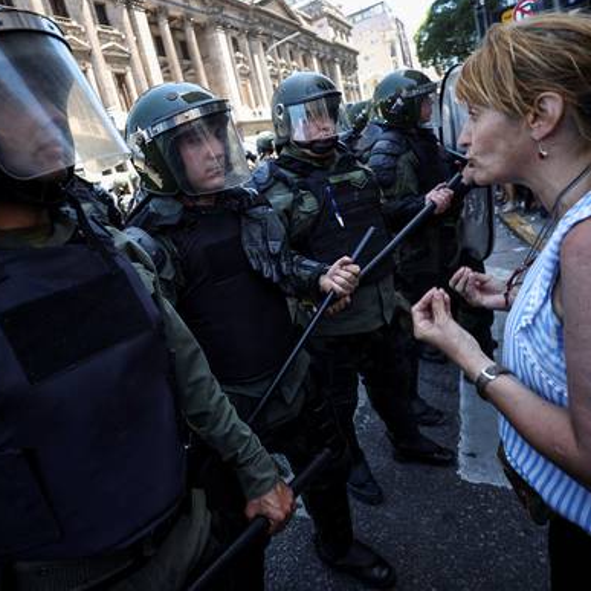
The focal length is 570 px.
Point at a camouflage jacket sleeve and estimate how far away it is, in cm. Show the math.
Pixel: (205, 393)
Endpoints: (119, 234), (260, 494)
Span in the image = sqrt((260 - 119)^2 + (494 - 234)^2) = 296 px
True span: about 54.7 cm
Distance = focal length * true span / span in the image = 570 * 54.7 / 296 = 105.3 cm
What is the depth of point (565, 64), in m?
0.796
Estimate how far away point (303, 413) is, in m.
1.424
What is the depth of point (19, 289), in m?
0.823
